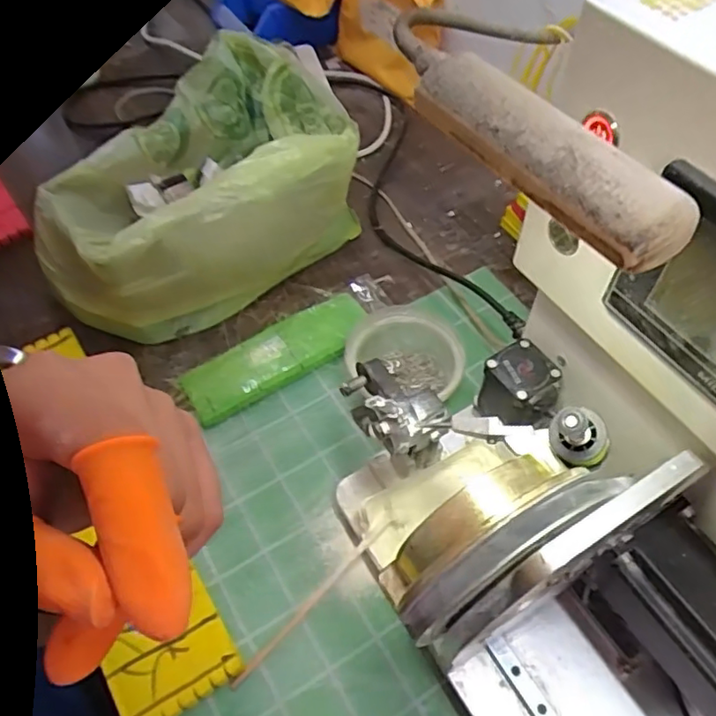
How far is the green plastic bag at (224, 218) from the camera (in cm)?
58.7
